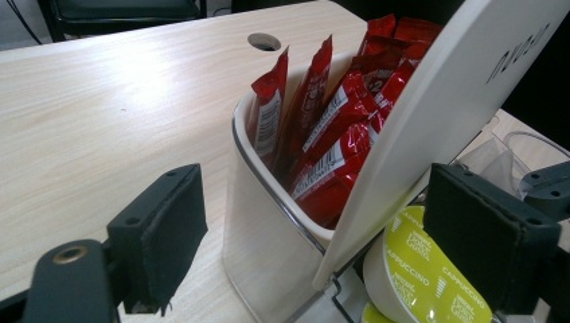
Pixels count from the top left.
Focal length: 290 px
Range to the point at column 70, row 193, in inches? about 8.6in
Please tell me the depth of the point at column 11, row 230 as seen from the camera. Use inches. about 7.7in
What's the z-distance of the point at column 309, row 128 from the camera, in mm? about 139mm
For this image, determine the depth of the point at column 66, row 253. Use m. about 0.057m
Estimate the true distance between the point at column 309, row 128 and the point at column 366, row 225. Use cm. about 7.0cm
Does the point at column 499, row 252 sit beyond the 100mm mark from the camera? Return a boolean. false
